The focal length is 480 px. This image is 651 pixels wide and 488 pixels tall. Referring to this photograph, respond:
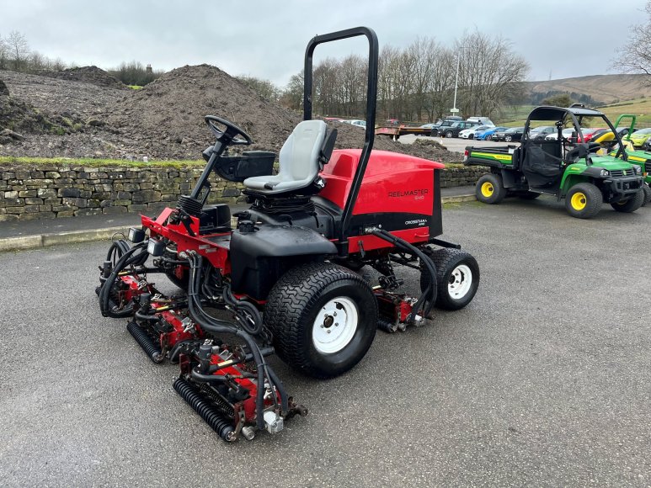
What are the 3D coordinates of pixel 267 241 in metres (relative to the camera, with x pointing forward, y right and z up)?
(3.00, -0.36, 0.01)

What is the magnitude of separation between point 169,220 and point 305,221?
1044 mm

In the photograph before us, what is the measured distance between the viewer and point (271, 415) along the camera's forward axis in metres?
2.45

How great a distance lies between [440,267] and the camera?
4191 millimetres

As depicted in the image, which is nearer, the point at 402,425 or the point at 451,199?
the point at 402,425

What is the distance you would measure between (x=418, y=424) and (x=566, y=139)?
28.3 ft

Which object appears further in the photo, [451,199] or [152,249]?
[451,199]

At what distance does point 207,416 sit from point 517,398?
189 cm

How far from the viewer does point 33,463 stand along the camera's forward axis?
7.70 feet

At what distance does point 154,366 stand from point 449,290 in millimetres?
2531

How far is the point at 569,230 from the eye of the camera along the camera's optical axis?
8141 mm

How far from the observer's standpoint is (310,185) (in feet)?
11.5

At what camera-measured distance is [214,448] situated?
2482mm

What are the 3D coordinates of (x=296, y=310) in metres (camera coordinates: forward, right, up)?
(2.87, -0.17, -0.40)

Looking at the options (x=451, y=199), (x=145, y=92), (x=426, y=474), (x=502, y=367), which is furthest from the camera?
(x=145, y=92)

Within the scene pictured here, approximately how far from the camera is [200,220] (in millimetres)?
3648

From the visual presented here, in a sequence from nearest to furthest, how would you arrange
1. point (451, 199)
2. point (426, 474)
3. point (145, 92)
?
point (426, 474) → point (451, 199) → point (145, 92)

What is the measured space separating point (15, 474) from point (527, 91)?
69.3m

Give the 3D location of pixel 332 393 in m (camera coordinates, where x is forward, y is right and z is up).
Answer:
(3.03, 0.04, -0.94)

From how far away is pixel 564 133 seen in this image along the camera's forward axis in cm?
1038

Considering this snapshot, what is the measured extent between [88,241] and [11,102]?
5228 millimetres

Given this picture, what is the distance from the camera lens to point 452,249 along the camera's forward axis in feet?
14.4
